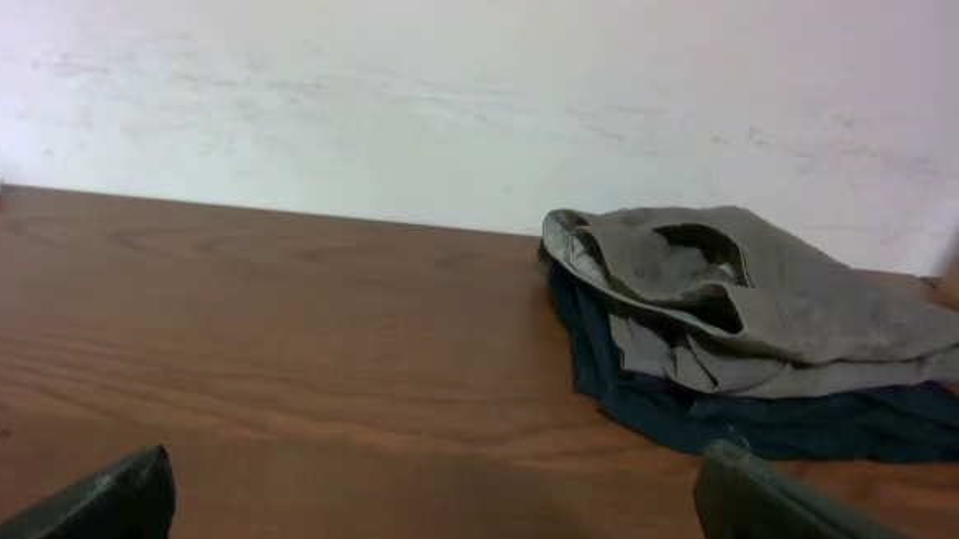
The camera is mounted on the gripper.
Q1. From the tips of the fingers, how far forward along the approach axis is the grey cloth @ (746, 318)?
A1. about 20.4 cm

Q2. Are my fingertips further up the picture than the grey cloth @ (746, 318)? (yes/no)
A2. no

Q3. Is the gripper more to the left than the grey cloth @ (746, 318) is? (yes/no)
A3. yes

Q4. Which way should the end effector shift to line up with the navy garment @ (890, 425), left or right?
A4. right

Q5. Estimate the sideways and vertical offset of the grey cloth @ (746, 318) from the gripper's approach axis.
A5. right: 18.4 cm and down: 7.1 cm

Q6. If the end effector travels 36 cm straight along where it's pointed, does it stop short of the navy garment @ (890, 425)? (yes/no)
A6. no

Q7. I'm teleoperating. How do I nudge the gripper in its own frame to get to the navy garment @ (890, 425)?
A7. right: 30.3 cm, down: 15.2 cm and forward: 21.0 cm

